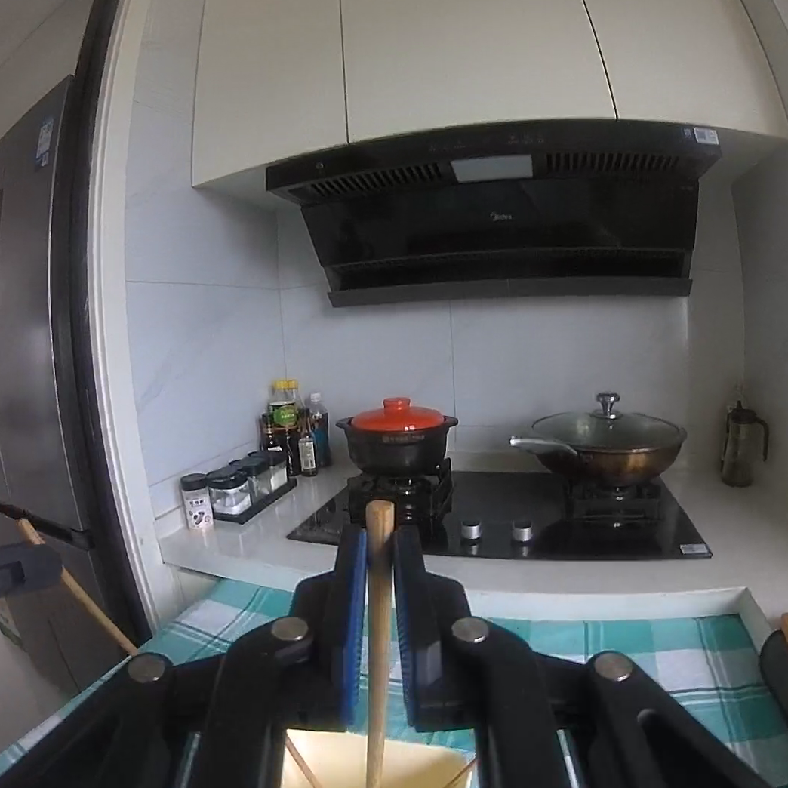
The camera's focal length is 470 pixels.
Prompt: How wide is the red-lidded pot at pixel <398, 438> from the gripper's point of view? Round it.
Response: 20 centimeters

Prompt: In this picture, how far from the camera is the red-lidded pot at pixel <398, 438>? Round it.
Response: 88 centimeters

